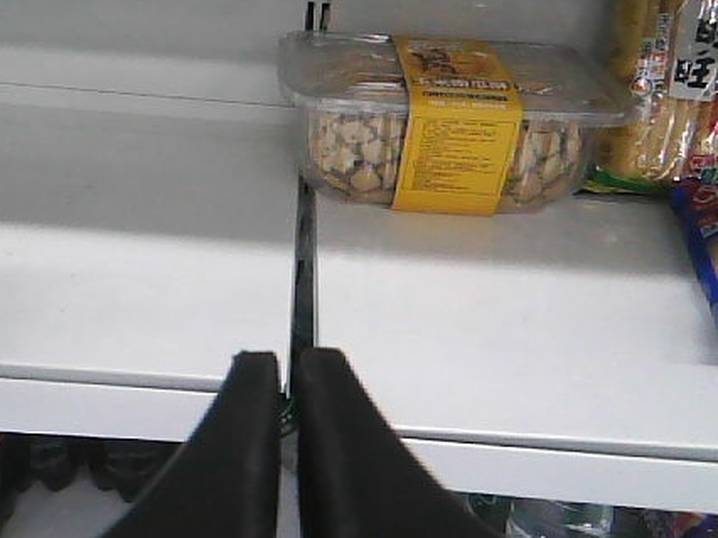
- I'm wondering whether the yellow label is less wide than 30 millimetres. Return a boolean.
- false
